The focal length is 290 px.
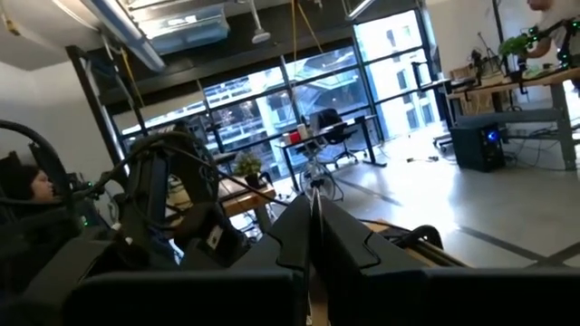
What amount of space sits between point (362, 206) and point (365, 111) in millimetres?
2036

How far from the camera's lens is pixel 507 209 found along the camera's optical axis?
2237mm

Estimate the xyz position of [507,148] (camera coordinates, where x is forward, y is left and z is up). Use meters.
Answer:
(3.125, -2.345, 0.147)

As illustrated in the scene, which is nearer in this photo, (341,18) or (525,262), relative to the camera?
(525,262)

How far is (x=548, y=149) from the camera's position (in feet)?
9.29

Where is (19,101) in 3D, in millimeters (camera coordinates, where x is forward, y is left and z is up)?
(3222, 2982, 662)

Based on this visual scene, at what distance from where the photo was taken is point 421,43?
15.376ft

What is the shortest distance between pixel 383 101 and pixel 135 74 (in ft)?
12.22

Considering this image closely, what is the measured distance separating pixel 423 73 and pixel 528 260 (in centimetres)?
356.2

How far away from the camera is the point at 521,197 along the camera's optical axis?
234.3 cm

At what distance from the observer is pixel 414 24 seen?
182.65 inches

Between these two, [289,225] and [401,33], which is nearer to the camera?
[289,225]

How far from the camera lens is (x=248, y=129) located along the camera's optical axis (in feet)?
14.58

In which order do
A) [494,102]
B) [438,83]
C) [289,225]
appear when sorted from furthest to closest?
[438,83] > [494,102] > [289,225]

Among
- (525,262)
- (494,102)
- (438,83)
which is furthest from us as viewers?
(438,83)

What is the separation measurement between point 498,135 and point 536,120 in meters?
0.39

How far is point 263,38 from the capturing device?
4.17m

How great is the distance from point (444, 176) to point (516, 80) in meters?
1.15

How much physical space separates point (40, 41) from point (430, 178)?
4650mm

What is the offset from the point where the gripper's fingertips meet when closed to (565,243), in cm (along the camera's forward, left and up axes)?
(160.8, -161.9, -46.1)

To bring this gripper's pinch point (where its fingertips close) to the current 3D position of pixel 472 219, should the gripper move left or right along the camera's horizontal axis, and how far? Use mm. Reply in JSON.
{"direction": "right", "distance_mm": 1413}

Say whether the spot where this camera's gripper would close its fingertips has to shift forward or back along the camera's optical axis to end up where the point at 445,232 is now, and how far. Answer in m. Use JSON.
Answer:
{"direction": "forward", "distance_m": 2.119}

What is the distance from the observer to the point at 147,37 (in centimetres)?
338.3

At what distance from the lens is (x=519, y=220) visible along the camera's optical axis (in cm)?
206.5

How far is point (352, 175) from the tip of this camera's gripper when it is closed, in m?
4.55

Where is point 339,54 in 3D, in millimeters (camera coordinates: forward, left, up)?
(4586, -782, 1670)

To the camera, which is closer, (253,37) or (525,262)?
(525,262)
